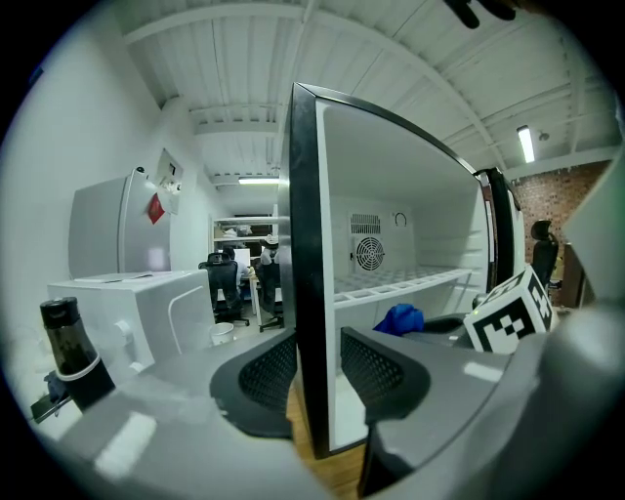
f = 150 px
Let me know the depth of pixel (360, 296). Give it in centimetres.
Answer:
~16.6 cm
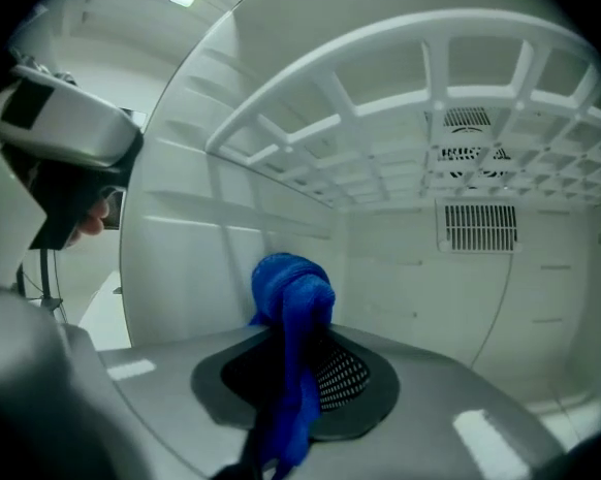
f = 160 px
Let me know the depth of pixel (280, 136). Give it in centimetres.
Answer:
~7.0 cm
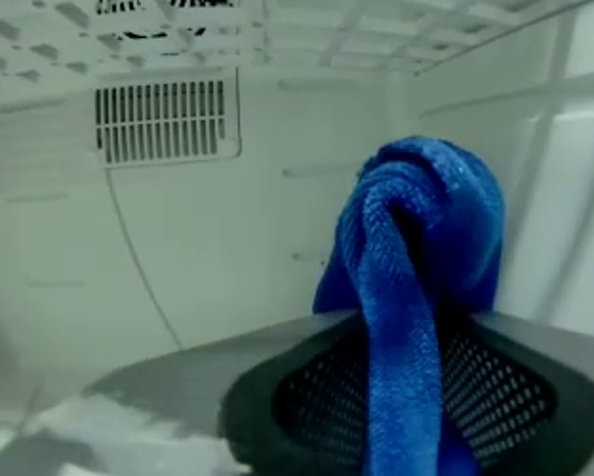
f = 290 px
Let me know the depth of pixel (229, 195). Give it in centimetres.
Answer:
~20.4 cm
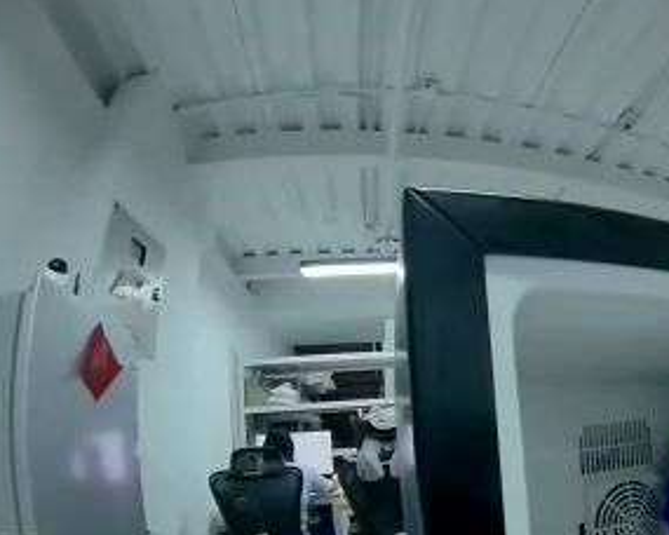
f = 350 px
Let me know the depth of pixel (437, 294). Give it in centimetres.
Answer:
~9.2 cm
